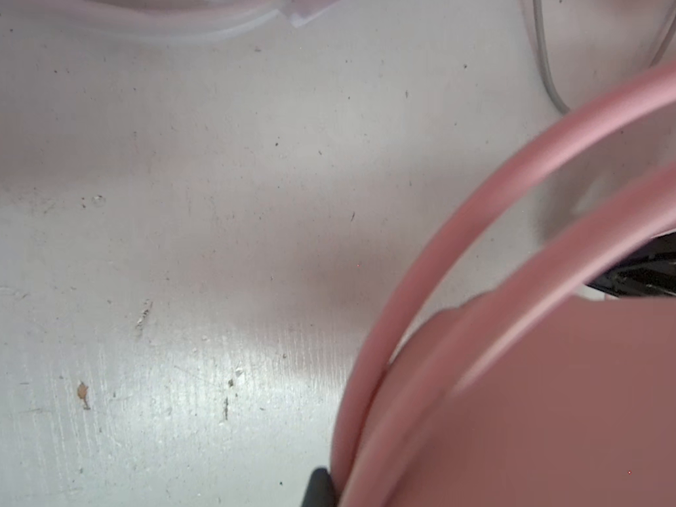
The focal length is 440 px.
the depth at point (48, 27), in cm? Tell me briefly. From the viewpoint of this photo, point (48, 27) is 14.4 cm away.
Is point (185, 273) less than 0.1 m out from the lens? No.
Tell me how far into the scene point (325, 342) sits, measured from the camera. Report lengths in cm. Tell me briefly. Seen from the camera, point (325, 342) lies at a depth of 21.3 cm.
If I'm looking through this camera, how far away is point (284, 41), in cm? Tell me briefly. Looking through the camera, point (284, 41) is about 17.6 cm away.
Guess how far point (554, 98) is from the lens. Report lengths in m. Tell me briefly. Point (554, 98) sits 0.241 m from the camera.
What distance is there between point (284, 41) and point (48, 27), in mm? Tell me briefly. Point (284, 41) and point (48, 27) are 81 mm apart.
